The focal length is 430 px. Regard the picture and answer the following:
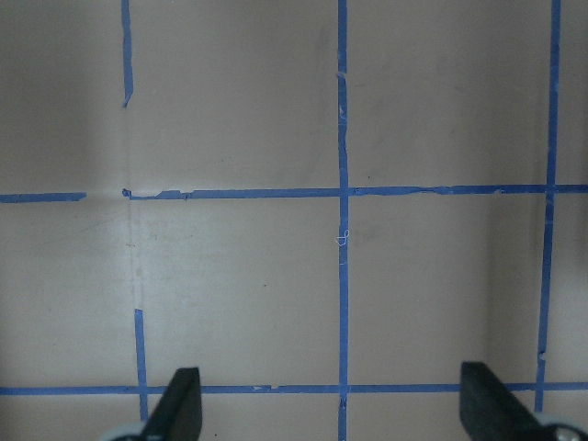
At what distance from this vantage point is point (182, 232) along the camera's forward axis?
0.500 metres

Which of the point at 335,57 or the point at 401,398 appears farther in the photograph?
the point at 401,398

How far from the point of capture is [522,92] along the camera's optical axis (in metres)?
0.478

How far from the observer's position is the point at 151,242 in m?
0.502

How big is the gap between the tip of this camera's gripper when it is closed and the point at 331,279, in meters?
0.345

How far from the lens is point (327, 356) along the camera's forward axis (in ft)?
1.687

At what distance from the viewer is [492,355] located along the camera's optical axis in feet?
1.677

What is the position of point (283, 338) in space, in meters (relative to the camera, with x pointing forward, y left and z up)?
(0.512, 0.015, -0.142)

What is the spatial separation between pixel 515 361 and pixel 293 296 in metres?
0.278

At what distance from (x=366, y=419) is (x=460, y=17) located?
0.479 meters

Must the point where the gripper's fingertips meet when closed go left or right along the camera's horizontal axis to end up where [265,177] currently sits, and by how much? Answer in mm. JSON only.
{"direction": "left", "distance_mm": 47}

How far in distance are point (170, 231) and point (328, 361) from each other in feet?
0.799

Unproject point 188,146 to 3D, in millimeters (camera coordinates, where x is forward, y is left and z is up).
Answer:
(490, 123, 85)

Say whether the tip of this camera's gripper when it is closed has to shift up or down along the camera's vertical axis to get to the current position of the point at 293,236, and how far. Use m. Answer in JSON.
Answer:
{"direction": "up", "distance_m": 0.039}

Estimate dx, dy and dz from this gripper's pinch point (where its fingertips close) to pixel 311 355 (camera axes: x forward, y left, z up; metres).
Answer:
(0.354, -0.007, -0.104)

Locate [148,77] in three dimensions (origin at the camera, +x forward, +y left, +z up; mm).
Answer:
(482, 166, 161)

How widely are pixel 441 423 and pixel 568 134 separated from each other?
371 millimetres

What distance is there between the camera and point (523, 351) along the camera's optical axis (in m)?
0.510

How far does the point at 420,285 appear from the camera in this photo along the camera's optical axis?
503 mm

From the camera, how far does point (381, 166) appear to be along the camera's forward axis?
48.9 centimetres

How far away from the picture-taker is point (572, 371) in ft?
1.680

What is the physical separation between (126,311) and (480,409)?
0.465 m

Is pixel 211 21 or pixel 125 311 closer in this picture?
pixel 211 21

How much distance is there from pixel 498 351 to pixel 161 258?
416mm

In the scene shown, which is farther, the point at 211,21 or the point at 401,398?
the point at 401,398
